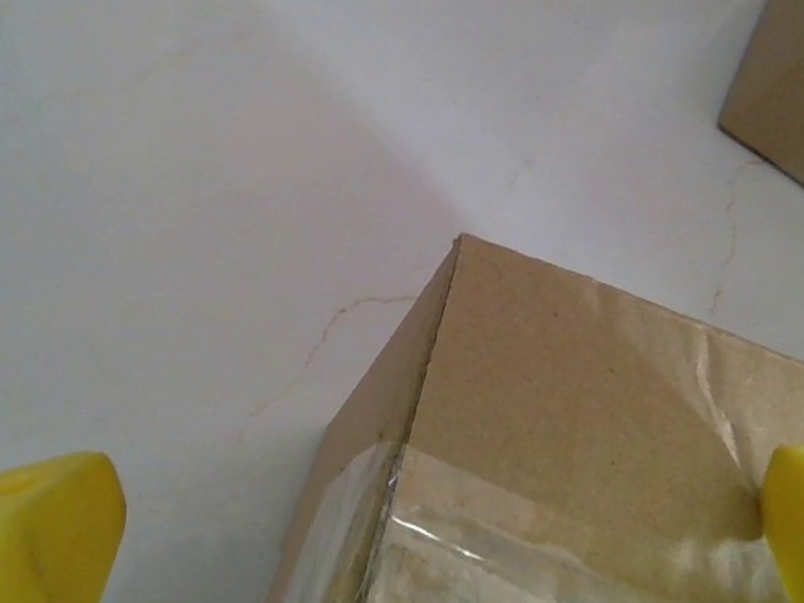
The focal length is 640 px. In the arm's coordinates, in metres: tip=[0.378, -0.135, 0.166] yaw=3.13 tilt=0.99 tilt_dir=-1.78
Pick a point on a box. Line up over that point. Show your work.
Box: at (544, 459)
Where the gripper would land: (438, 484)
Error right in the image ≈ 0.014 m
Error up in the image ≈ 0.003 m
Image right, in the arm's axes = (cos(yaw), sin(yaw)) = (cos(3.13), sin(3.13)) = (-1.000, 0.012)
Image up, in the arm's axes = (-sin(yaw), cos(yaw)) = (-0.012, -1.000)
Move = error right · image right + error up · image up = 0.014 · (-1.000, 0.012) + 0.003 · (-0.012, -1.000) = (-0.014, -0.003) m
Target = tip + move = (0.378, -0.135) + (-0.014, -0.003) = (0.364, -0.138) m
Length of the move = √((-0.014)² + (-0.003)²) = 0.014 m
Already lined up (within 0.02 m)? 0.014 < 0.02, so yes
